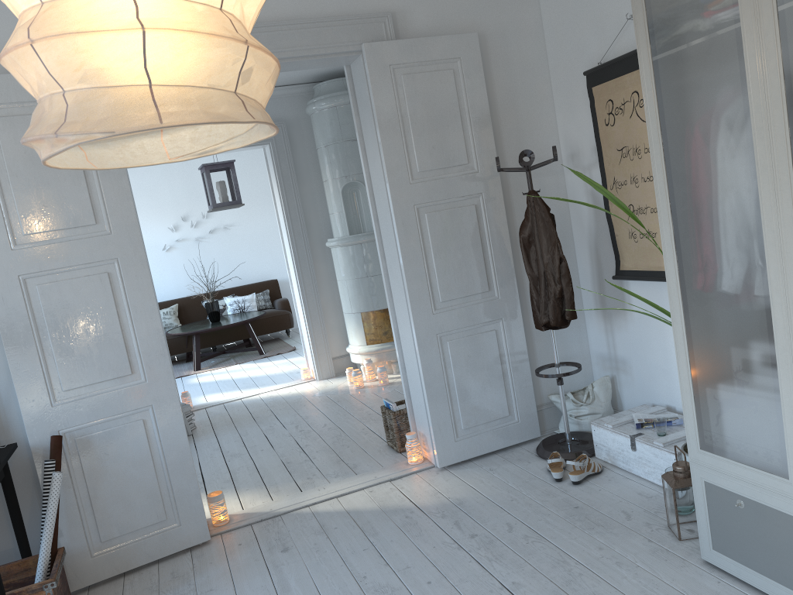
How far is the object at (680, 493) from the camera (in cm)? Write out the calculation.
Edge pixels: (675, 445), (685, 539)
True size: about 37.7 cm
Apparent size = sqrt((685 - 675)^2 + (539 - 445)^2) = 95 px
Focal length: about 690 px
Depth = focal length * true size / apparent size = 690 * 37.7 / 95 = 273.8 cm
